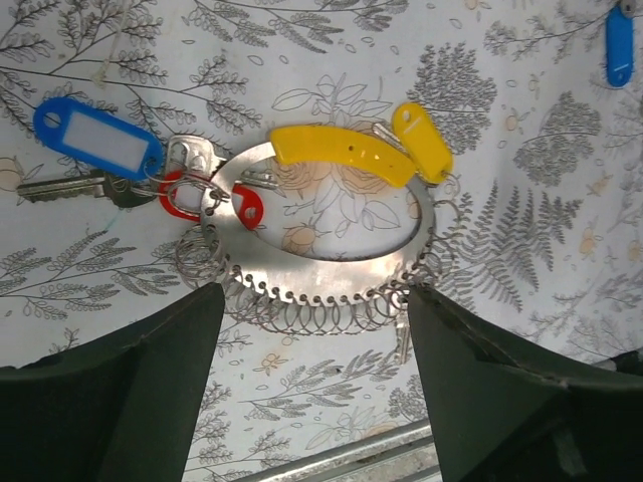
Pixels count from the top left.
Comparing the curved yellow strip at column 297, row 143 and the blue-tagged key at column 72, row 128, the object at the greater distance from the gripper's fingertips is the blue-tagged key.
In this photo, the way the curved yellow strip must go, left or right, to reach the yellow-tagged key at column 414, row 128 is right.
